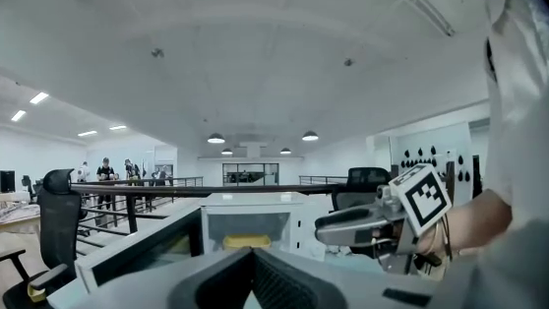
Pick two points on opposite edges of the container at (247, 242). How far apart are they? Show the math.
True span: about 18.5 cm
Edges: (223, 242), (271, 242)
Apparent span = 271 - 223 = 48 px
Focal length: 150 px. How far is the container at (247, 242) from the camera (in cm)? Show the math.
Distance = focal length * true span / apparent span = 150 * 18.5 / 48 = 57.8 cm
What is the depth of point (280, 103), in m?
4.292
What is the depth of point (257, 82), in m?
3.349
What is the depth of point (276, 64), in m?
2.790
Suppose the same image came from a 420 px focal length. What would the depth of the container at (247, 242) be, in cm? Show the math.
Distance = focal length * true span / apparent span = 420 * 18.5 / 48 = 161.9 cm
